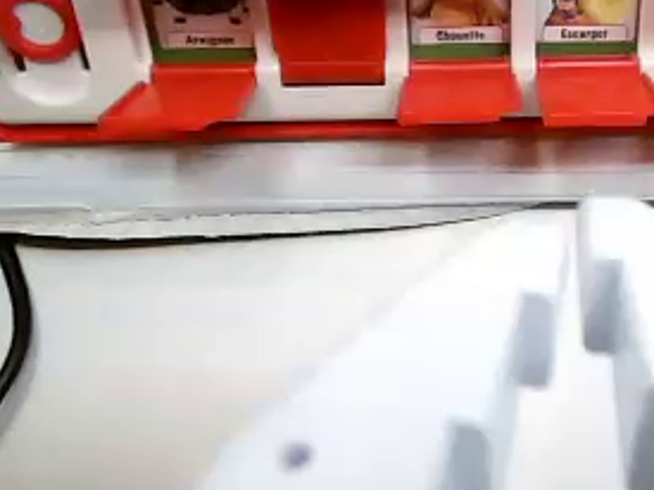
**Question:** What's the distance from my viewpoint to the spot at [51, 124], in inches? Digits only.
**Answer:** 9.0

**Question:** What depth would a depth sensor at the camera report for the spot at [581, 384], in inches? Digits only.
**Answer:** 8.4

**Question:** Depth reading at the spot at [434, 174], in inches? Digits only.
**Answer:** 8.5

